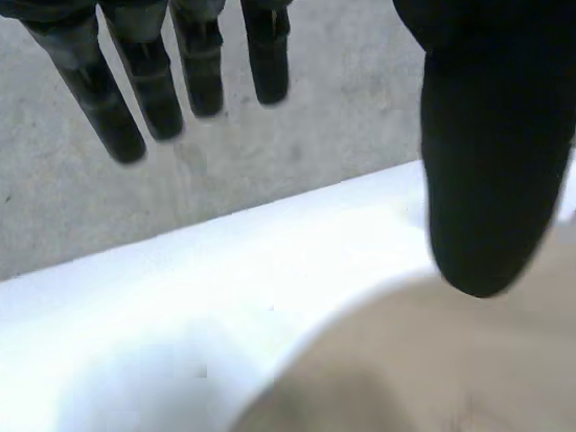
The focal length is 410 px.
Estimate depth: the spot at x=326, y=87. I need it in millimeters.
It's 706mm away.

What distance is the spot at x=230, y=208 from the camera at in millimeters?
The camera is 655mm from the spot at x=230, y=208.

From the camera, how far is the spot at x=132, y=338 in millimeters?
It's roughly 322mm from the lens.

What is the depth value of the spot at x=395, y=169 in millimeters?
Roughly 787mm.

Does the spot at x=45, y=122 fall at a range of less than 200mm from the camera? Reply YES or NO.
NO

